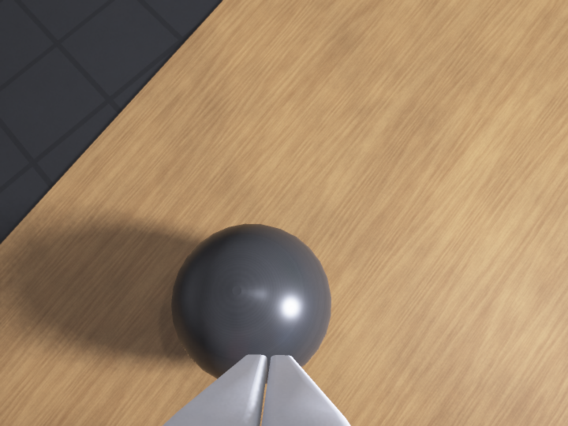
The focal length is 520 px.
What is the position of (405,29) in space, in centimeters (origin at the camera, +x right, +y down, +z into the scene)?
(6.8, -10.2, 28.7)

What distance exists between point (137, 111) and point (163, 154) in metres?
0.032

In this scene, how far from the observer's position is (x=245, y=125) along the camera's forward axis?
11.04 inches

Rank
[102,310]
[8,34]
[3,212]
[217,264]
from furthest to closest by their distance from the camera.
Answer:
[8,34]
[3,212]
[102,310]
[217,264]

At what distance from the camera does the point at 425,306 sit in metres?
0.242

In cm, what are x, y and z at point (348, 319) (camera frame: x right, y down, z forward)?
(3.0, 5.1, 24.4)

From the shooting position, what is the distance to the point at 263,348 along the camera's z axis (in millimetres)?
187

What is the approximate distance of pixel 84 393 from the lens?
0.247 m

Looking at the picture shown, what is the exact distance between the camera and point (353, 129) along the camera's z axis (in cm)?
27.3

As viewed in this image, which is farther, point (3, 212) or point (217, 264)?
point (3, 212)

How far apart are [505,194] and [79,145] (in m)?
0.228

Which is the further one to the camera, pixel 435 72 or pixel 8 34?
pixel 8 34

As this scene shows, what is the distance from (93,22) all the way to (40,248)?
142 mm

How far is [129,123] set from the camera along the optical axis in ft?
0.947

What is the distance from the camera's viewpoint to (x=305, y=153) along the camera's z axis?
0.272m

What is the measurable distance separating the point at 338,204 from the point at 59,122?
0.547 ft

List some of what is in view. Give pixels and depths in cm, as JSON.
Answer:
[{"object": "ball", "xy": [250, 298], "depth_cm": 18.5}]

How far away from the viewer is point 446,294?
24.2 centimetres
